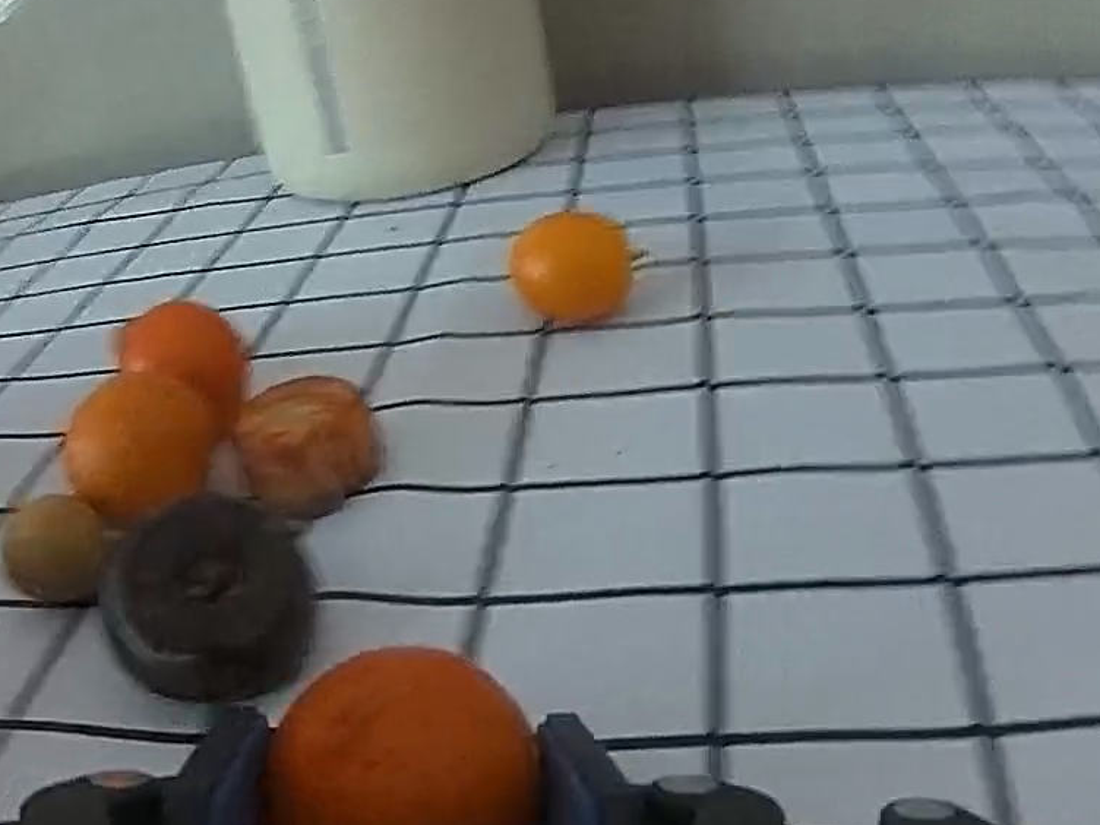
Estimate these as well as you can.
A list sorted from nearest to farthest from the camera puts the orange @ <401, 764> before the brown fruit @ <303, 441>. Is that order wrong or correct?
A. wrong
B. correct
Answer: B
First claim: the orange @ <401, 764> is nearer the camera than the brown fruit @ <303, 441>. Second claim: the brown fruit @ <303, 441> is nearer the camera than the orange @ <401, 764>. Which is true, the first claim or the second claim?
A. the second claim
B. the first claim
Answer: B
